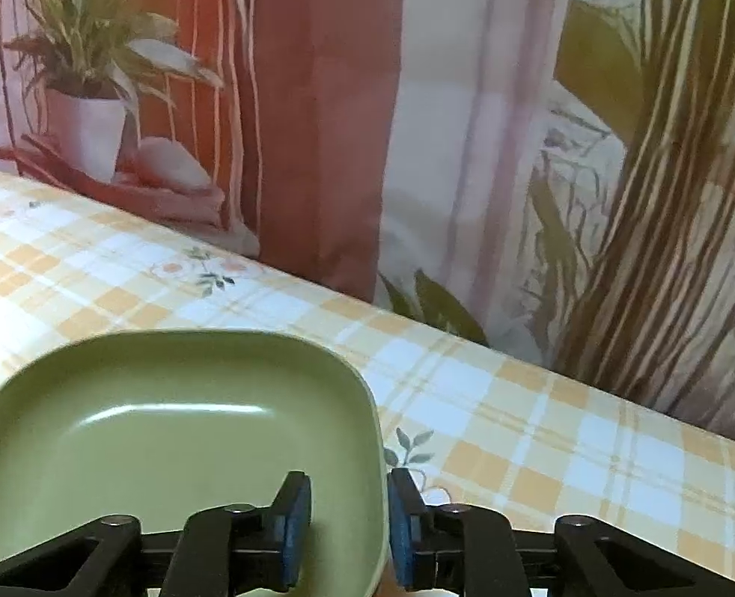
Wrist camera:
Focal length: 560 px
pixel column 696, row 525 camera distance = 20.2 centimetres
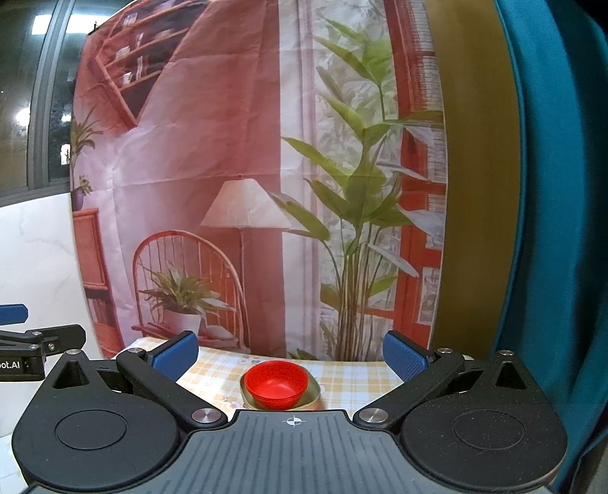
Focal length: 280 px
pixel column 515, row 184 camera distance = 54.8 centimetres
